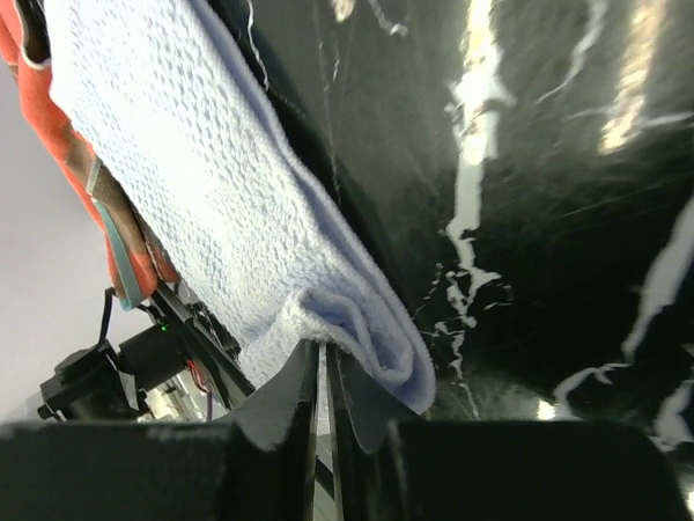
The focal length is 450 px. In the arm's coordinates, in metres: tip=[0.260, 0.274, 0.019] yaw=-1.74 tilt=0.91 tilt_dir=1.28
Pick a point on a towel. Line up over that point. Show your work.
Towel: at (155, 83)
Going straight down, the gripper lands at: (350, 324)
Offset right in the picture ≈ -0.080 m
Offset up in the picture ≈ 0.061 m
Picture right, in the arm's axes = (cos(yaw), sin(yaw)) = (cos(-1.74), sin(-1.74)) = (-0.168, -0.986)
Picture up, in the arm's axes = (-sin(yaw), cos(yaw)) = (0.986, -0.168)
Move = offset right × picture right + offset up × picture up = -0.080 × (-0.168, -0.986) + 0.061 × (0.986, -0.168) = (0.074, 0.069) m
New position = tip + move = (0.260, 0.274) + (0.074, 0.069) = (0.334, 0.343) m
Distance to move = √(0.074² + 0.069²) = 0.101 m
Lined up before moving (within 0.02 m)? 0.101 ≥ 0.02, so no
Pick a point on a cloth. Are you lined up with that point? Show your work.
Cloth: at (16, 28)
Going straight down, the gripper lands at: (350, 324)
Offset right in the picture ≈ -0.388 m
Offset up in the picture ≈ 0.015 m
Picture right, in the arm's axes = (cos(yaw), sin(yaw)) = (cos(-1.74), sin(-1.74)) = (-0.168, -0.986)
Picture up, in the arm's axes = (-sin(yaw), cos(yaw)) = (0.986, -0.168)
Move = offset right × picture right + offset up × picture up = -0.388 × (-0.168, -0.986) + 0.015 × (0.986, -0.168) = (0.080, 0.380) m
New position = tip + move = (0.260, 0.274) + (0.080, 0.380) = (0.340, 0.654) m
Distance to move = √(0.080² + 0.380²) = 0.388 m
Lined up (within 0.02 m)? 0.388 ≥ 0.02, so no
